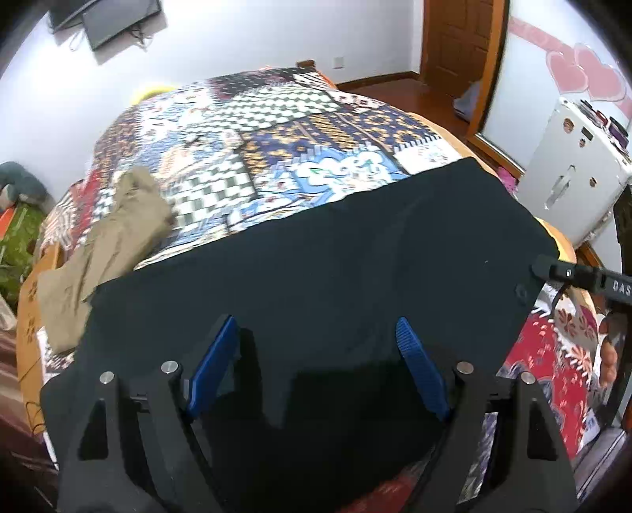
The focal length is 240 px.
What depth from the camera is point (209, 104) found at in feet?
1.43

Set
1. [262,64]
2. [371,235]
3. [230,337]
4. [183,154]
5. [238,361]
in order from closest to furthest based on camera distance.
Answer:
[230,337] < [238,361] < [371,235] < [183,154] < [262,64]

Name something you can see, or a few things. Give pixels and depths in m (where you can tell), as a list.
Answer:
- patterned quilt (253, 134): 0.291 m
- white cabinet (573, 174)
- wooden door (458, 40)

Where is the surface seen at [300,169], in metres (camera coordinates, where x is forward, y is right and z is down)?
(0.268, -0.019, -0.098)

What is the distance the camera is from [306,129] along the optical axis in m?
0.33

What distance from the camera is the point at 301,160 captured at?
277mm

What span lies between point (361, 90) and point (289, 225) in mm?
1881

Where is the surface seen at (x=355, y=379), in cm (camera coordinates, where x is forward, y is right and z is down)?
(11.8, 2.1, 6.8)

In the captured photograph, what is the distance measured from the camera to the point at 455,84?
4.326ft

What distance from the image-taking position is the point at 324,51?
1232 millimetres

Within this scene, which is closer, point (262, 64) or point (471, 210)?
point (471, 210)

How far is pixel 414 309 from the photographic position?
0.14 meters

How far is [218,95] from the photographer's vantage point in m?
0.45

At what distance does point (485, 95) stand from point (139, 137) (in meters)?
1.42

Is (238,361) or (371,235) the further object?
(371,235)

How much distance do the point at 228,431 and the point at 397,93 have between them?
2060 mm

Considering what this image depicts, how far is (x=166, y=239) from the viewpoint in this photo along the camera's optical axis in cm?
22.4

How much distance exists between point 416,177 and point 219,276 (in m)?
0.21
